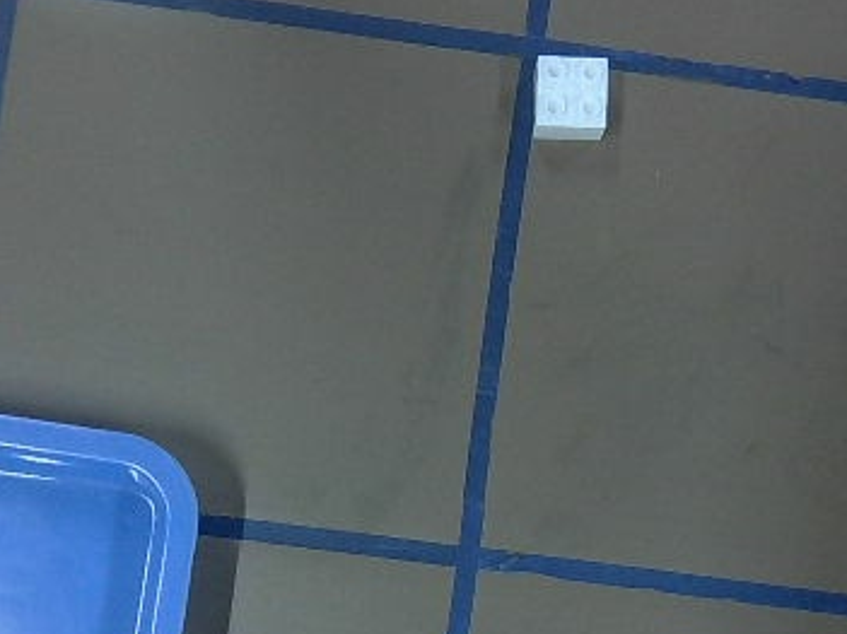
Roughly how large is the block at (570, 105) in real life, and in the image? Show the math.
True size ~ 3.6 cm
Opposite edges: (570, 56), (570, 138)
Apparent size = 138 - 56 = 82 px
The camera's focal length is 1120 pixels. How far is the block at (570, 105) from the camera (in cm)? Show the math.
Depth = focal length * true size / apparent size = 1120 * 3.6 / 82 = 49.2 cm
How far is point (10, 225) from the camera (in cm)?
51.5
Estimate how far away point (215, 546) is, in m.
0.52
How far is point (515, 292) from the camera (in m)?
0.52
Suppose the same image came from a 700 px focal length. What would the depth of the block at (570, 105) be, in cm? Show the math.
Depth = focal length * true size / apparent size = 700 * 3.6 / 82 = 30.7 cm
